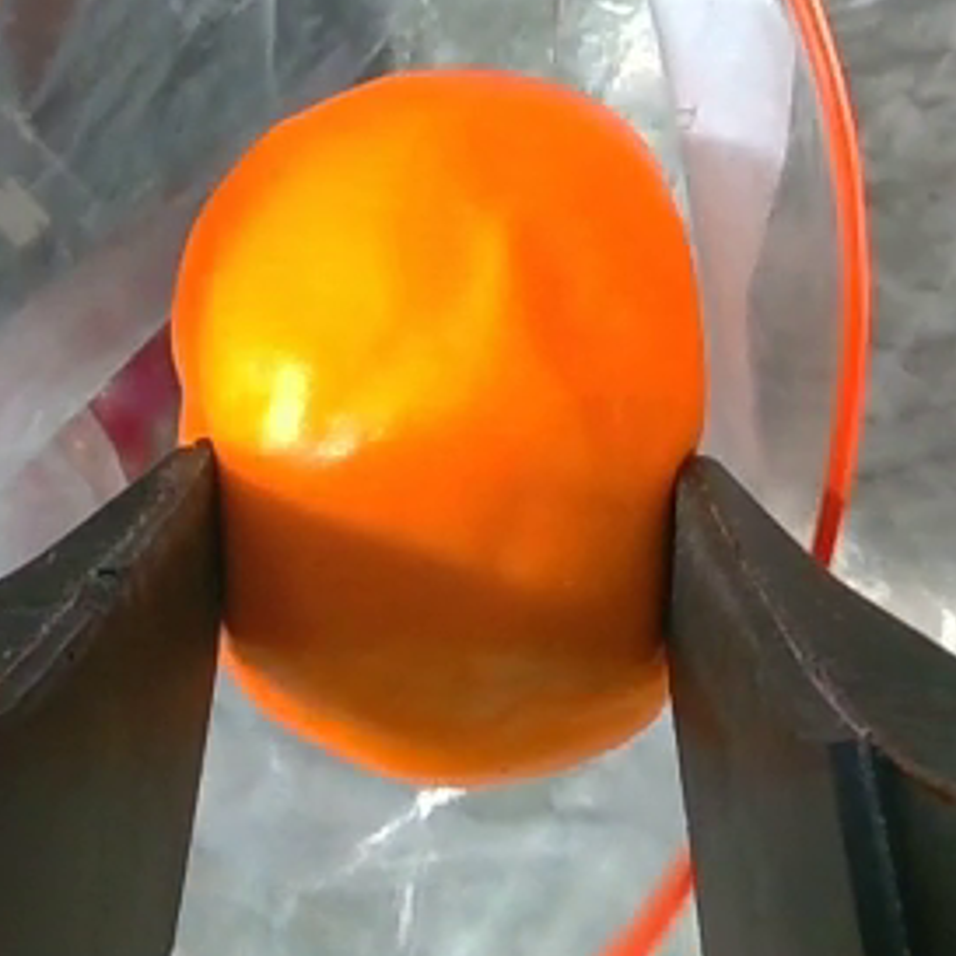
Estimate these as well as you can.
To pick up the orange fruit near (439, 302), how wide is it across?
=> About 5.1 centimetres
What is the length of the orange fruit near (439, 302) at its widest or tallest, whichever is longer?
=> About 7.6 centimetres
